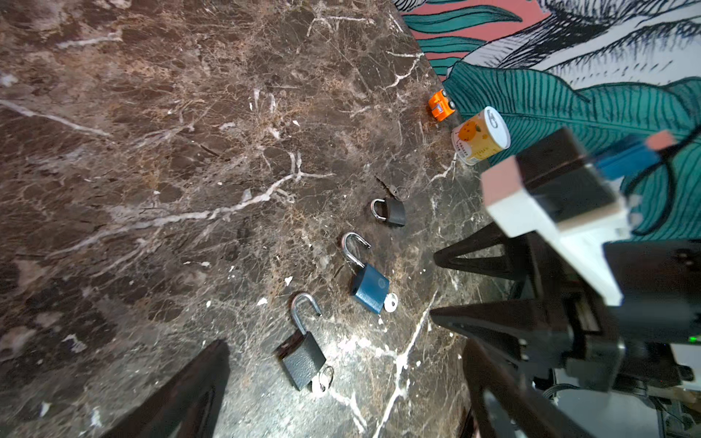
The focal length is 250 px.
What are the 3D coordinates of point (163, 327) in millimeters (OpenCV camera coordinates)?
(-127, 77, 174)

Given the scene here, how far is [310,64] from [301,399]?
1.137 feet

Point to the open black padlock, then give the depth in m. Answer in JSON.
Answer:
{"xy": [303, 356], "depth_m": 0.205}

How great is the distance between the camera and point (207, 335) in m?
0.19

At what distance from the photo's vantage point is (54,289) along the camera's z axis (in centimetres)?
15.2

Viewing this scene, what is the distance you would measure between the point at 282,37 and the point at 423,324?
14.74 inches

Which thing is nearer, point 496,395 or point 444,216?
point 496,395

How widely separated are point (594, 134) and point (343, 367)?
57.3 cm

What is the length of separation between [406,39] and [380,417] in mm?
554

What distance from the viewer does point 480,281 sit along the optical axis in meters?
0.38

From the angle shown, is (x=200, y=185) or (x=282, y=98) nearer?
(x=200, y=185)

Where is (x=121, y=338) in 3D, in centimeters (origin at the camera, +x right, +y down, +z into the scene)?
(-14.6, 7.9, 16.2)

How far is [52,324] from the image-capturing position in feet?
0.49

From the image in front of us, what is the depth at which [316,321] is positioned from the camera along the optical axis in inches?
9.10

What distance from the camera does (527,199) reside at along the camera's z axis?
0.12 m

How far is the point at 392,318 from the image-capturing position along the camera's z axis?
0.28 meters

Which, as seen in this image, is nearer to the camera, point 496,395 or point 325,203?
point 496,395

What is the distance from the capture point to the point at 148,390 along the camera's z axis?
0.530 feet
